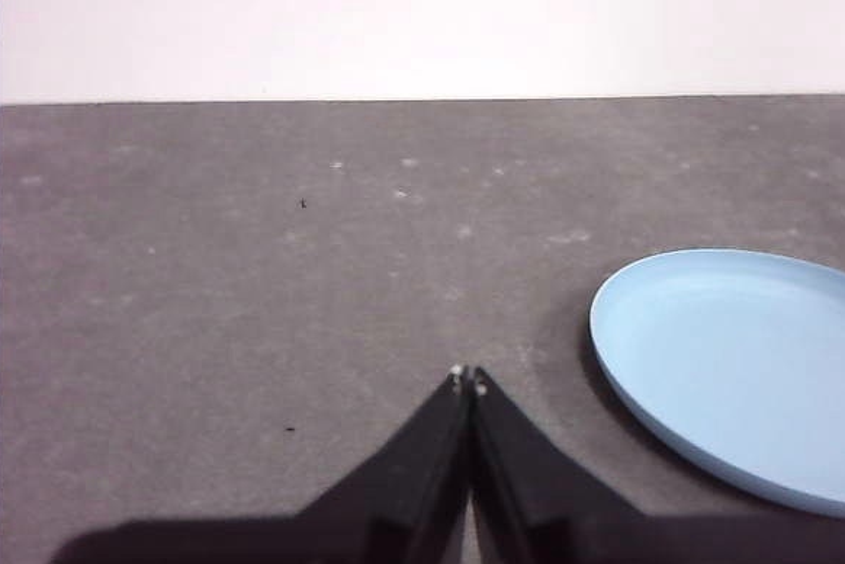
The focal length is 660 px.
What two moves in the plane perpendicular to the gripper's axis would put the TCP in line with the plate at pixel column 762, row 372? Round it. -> Move the gripper 16 centimeters right and 11 centimeters down.
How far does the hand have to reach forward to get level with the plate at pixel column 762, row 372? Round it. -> About 19 centimeters, forward only.
